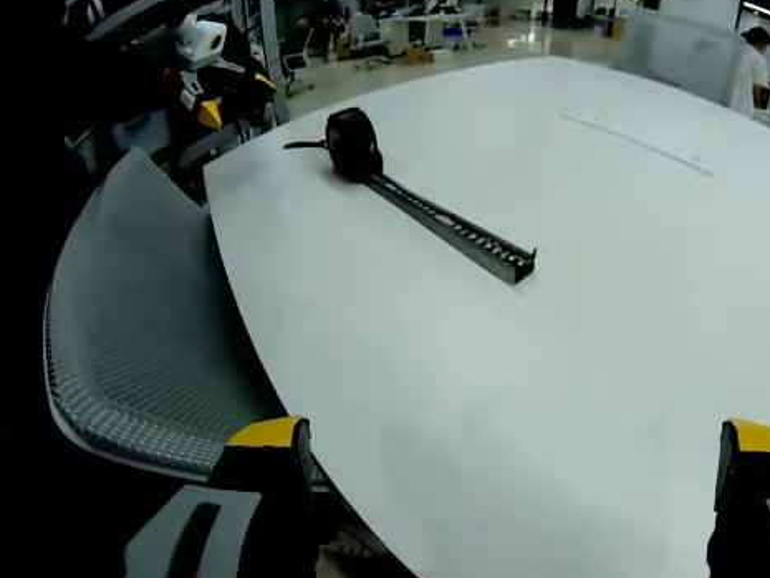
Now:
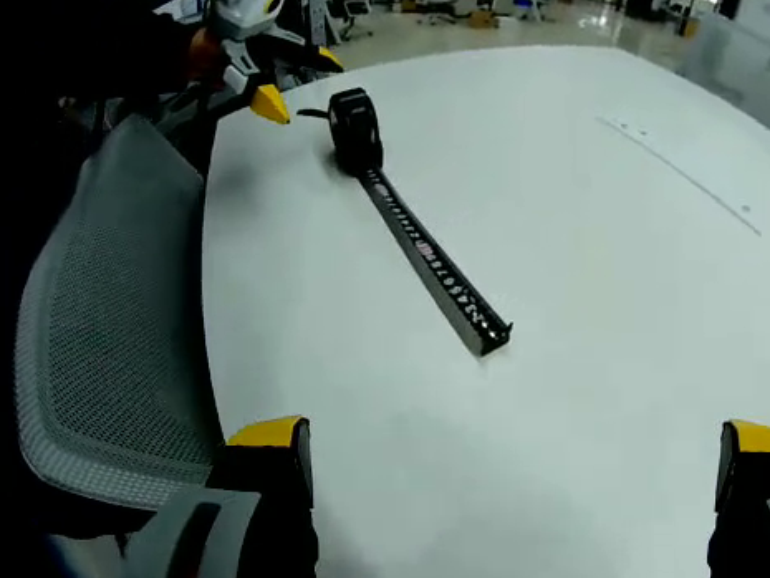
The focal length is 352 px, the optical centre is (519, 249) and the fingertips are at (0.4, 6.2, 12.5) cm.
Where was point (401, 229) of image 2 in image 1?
[419, 212]
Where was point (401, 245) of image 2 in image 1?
[421, 223]
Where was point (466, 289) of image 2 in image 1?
[488, 238]
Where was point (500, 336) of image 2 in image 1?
[527, 264]
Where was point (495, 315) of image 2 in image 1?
[519, 249]
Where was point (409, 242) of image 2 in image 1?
[429, 217]
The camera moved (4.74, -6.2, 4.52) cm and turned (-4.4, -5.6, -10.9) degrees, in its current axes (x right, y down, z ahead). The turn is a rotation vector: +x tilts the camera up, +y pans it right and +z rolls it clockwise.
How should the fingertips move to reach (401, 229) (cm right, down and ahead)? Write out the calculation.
Match in image 1: (419, 212)
Lens distortion: small
Corrected for the turn = (419, 212) rotated by (4.4, 5.6, 10.9) degrees = (465, 171)
Disparity in x = 465 - 401 = 64 px
Pixels from centre = 465 - 519 = -54 px
Depth = (focal length × move right - pixels from centre × move ahead) / disparity = (352 × 4.74 - (-54) × 4.52) / 64 = (1668.48 - (-244.08)) / 64 = 1912.56 / 64 = 29.9 cm
Right of the camera ≈ -10.4 cm
Down from the camera ≈ -1.8 cm
Offset = (right, down, depth) - fingertips = (-10.4, -1.8, 29.9) - (0.4, 6.2, 12.5) = (-10.8, -8.0, 17.4) cm
Between the fingers? no
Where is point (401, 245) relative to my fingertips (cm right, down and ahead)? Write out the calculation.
Match in image 1: (421, 223)
Lens distortion: small
Corrected for the turn = (421, 223) rotated by (4.4, 5.6, 10.9) degrees = (465, 182)
Disparity in x = 465 - 401 = 64 px
Pixels from centre = 465 - 519 = -54 px
Depth = (focal length × move right - pixels from centre × move ahead) / disparity = (352 × 4.74 - (-54) × 4.52) / 64 = (1668.48 - (-244.08)) / 64 = 1912.56 / 64 = 29.9 cm
Right of the camera ≈ -10.4 cm
Down from the camera ≈ -0.4 cm
Offset = (right, down, depth) - fingertips = (-10.4, -0.4, 29.9) - (0.4, 6.2, 12.5) = (-10.8, -6.6, 17.4) cm
Between the fingers? no
